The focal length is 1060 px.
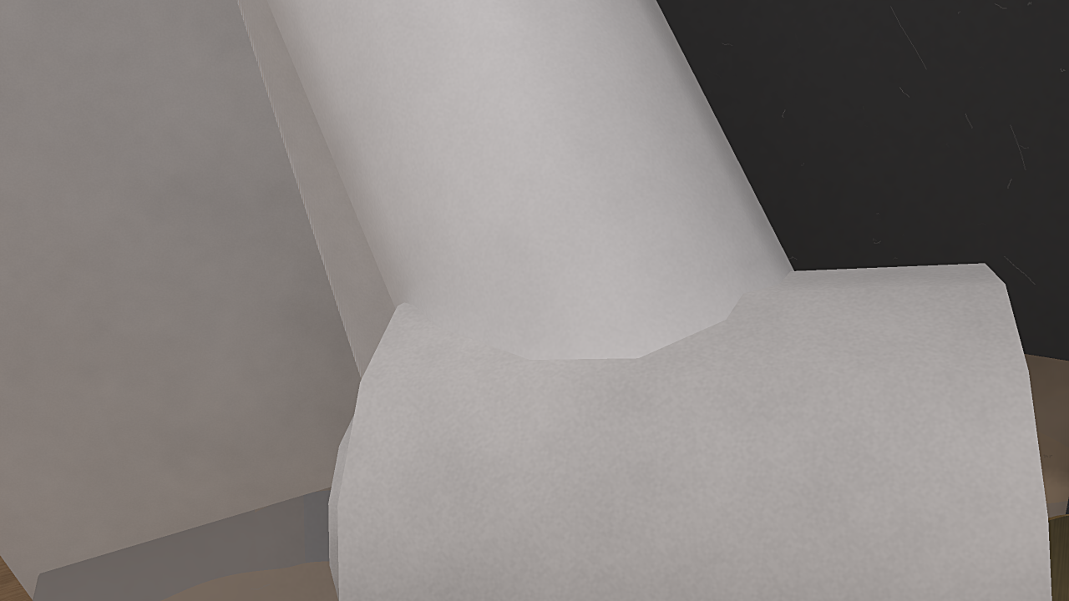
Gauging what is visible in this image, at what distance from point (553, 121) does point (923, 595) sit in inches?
3.86

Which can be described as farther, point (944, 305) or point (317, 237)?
point (317, 237)

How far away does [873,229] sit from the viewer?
0.44 m

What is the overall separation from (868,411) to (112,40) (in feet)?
1.23

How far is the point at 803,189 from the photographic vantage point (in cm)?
44.5

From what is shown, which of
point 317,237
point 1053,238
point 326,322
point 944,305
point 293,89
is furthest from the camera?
point 326,322

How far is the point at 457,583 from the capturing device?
0.17 meters

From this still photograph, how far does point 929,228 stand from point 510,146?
0.29 metres

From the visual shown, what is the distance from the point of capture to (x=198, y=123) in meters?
0.46

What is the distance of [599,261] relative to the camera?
18.2 centimetres

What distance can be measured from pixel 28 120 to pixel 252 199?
9.8 centimetres

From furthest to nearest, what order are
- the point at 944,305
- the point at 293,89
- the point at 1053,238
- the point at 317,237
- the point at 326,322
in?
the point at 326,322
the point at 1053,238
the point at 317,237
the point at 293,89
the point at 944,305

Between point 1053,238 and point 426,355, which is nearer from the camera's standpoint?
point 426,355

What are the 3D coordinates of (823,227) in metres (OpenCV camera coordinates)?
(0.123, -0.031, 0.452)

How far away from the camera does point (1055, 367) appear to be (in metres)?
0.56

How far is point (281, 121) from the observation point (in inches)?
12.13

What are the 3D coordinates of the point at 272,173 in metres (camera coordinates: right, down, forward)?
(-0.119, -0.058, 0.482)

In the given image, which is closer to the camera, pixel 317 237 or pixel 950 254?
pixel 317 237

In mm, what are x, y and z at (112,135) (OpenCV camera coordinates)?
(-182, -71, 457)

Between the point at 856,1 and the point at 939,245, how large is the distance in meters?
0.11

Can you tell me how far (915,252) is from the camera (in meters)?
0.44

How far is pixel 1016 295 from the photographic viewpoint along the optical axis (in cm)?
42.7

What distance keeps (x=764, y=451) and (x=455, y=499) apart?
0.164ft
